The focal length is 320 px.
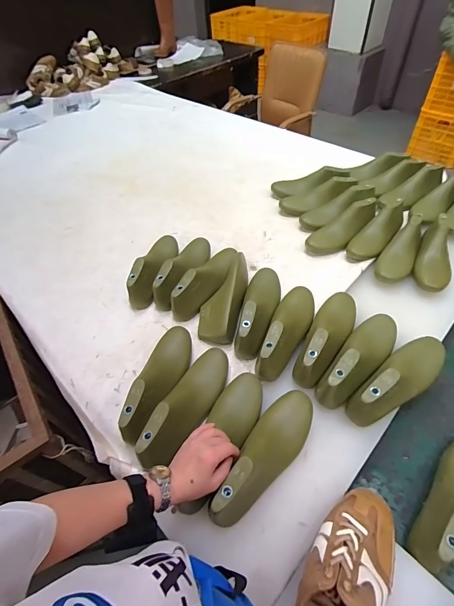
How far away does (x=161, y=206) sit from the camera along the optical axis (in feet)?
3.77

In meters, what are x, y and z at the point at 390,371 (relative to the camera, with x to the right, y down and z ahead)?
(0.295, 0.124, 0.568)

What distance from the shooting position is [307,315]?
740 millimetres

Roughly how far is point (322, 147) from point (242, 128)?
40.9cm

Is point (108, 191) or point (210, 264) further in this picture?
point (108, 191)

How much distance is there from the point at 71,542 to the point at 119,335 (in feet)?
1.49

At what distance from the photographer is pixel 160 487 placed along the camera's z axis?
43.0 centimetres

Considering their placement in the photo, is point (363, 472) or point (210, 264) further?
point (210, 264)

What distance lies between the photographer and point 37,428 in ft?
2.13

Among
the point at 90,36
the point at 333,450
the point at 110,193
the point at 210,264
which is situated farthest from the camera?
the point at 90,36

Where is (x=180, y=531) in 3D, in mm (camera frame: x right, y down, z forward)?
(-77, 377, 521)

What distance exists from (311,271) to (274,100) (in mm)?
1838

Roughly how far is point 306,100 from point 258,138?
822 mm

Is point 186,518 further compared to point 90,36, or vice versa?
point 90,36

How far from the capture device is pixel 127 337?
75.6cm

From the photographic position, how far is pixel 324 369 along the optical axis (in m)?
0.65

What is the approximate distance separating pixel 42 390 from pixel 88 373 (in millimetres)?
141

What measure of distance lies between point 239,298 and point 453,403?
19.88 inches

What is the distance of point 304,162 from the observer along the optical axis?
128.6 cm

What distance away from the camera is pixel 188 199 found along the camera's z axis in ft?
3.91

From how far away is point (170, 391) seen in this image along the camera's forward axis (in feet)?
2.02

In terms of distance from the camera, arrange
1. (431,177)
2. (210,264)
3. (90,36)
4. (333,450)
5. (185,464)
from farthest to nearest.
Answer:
(90,36) > (431,177) > (210,264) > (333,450) > (185,464)

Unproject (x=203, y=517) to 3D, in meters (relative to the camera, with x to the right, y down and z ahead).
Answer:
(-0.039, 0.355, 0.522)
